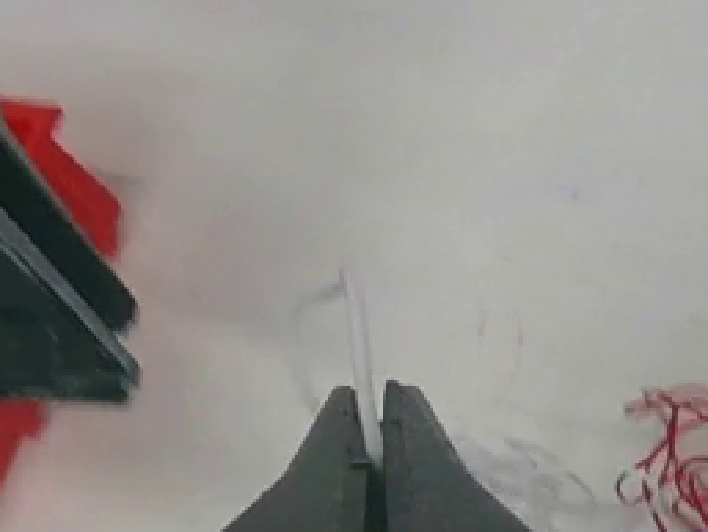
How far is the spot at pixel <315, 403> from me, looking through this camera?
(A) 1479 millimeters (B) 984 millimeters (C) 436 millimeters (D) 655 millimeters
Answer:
(C)
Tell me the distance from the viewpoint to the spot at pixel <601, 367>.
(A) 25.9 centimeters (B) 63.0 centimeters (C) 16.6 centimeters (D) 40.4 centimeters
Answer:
(D)
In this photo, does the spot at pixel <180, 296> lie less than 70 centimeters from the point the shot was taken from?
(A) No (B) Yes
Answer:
(B)
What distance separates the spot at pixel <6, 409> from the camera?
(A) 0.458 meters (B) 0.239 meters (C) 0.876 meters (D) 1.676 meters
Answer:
(A)
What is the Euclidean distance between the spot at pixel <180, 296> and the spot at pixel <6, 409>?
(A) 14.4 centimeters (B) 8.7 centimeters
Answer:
(B)
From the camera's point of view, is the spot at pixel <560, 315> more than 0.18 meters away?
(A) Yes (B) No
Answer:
(A)
